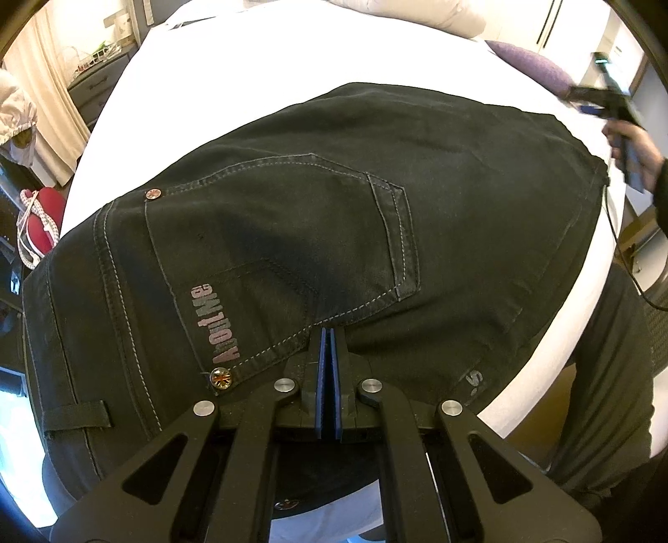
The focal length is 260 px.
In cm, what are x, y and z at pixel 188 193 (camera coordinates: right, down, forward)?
(-9.8, -5.7, 15.8)

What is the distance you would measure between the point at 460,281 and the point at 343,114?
6.98 inches

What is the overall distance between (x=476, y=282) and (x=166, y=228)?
0.633ft

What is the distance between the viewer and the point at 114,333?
4.33 inches

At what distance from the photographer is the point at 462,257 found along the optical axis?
0.450 feet

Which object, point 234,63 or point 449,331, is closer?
point 449,331

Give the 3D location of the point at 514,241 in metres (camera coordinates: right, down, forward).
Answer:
(0.129, -0.022, 0.141)

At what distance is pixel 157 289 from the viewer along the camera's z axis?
129 mm

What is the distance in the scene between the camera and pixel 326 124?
0.202 metres

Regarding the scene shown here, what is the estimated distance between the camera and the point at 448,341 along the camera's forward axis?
12.2cm

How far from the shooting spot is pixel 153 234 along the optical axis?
0.136m

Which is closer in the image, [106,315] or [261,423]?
[261,423]

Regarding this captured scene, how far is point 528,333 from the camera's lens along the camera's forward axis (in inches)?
4.75

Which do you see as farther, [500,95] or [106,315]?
[500,95]

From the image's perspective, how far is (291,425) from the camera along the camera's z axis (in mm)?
62

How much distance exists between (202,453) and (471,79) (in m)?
0.579

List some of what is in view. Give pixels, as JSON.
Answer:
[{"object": "thin black cable", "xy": [616, 239]}]

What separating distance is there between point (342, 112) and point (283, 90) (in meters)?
0.087
